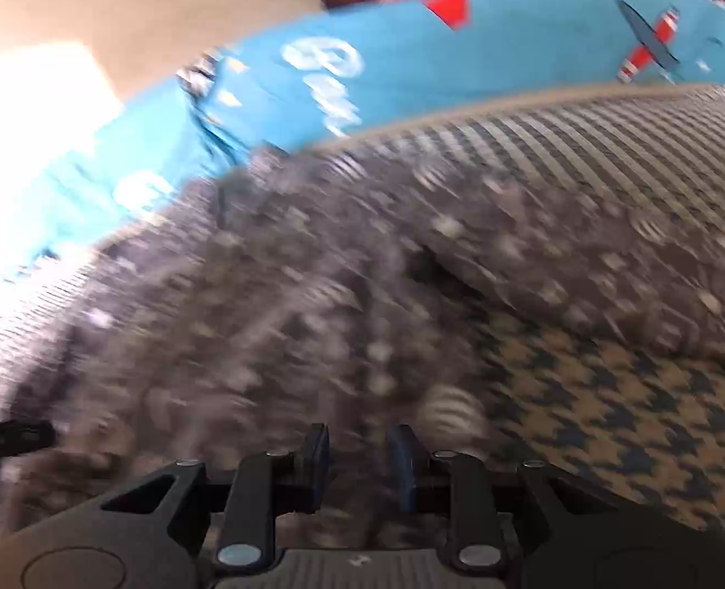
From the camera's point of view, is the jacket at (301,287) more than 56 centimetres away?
no
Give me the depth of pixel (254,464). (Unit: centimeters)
8.2 centimetres
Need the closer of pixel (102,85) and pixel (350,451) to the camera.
pixel (350,451)
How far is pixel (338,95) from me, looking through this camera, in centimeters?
44.2 centimetres
